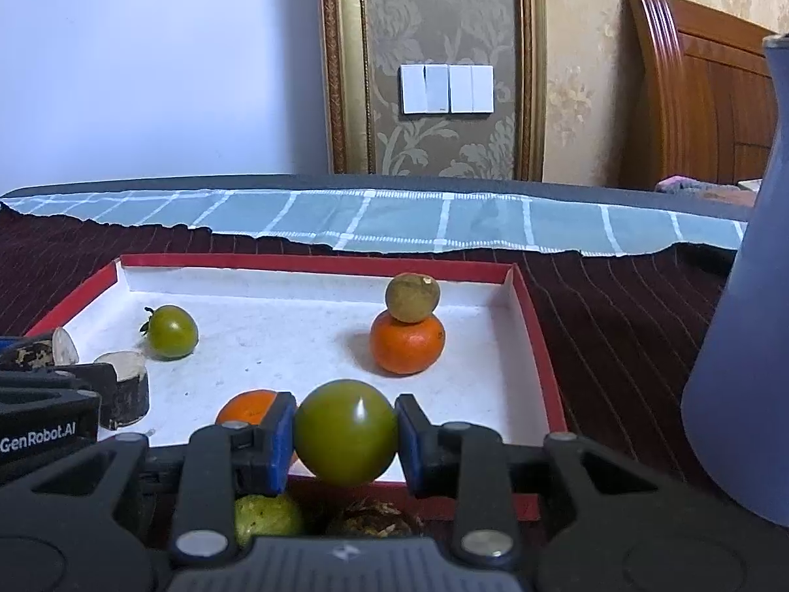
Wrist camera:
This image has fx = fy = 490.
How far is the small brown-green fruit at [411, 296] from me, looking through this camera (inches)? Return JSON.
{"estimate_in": 10.3}
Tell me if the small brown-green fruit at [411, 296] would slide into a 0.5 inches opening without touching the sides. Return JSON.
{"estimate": false}
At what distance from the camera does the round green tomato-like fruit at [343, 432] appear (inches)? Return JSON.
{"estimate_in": 4.8}
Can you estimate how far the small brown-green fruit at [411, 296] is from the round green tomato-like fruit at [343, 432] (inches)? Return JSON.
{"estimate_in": 5.8}
